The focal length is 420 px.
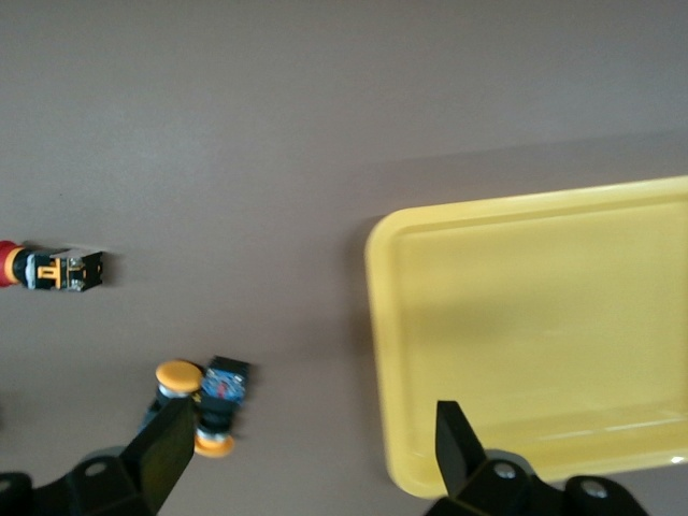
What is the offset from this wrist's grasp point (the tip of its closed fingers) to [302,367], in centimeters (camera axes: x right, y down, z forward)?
(-3.0, 3.9, 21.9)

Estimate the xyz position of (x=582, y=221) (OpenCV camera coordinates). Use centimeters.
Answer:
(21.3, -3.4, 37.3)

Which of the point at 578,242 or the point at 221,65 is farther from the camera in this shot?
the point at 578,242

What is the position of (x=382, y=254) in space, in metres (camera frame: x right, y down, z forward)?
(0.029, -0.004, 0.340)

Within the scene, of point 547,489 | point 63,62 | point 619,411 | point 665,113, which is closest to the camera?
point 547,489

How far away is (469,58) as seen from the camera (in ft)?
1.141

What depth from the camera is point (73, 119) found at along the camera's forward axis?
0.341 m

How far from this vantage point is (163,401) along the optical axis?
0.354 metres

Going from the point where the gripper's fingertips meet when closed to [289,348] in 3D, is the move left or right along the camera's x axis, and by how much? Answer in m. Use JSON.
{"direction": "left", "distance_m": 0.041}

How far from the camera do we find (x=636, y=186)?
0.346m

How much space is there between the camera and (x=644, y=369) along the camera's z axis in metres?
0.398

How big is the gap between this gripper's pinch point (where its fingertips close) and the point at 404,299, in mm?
223

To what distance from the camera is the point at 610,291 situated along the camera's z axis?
1.259 ft

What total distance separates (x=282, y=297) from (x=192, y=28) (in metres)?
0.235

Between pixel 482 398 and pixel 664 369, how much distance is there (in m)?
0.181

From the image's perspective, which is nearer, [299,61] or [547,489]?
[547,489]

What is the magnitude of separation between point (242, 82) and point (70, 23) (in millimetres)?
142

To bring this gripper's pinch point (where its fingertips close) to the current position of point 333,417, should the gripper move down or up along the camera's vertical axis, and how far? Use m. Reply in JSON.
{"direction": "down", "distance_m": 0.089}

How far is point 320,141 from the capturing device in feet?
1.159

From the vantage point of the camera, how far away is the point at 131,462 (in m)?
0.112

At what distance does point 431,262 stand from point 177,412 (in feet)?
0.907

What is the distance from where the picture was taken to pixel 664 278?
384mm

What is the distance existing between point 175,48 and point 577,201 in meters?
0.355

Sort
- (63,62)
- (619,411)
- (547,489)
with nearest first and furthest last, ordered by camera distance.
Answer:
(547,489) → (63,62) → (619,411)

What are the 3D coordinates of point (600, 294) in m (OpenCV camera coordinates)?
(0.236, 0.032, 0.384)

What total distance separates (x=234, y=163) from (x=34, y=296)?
21.2 cm
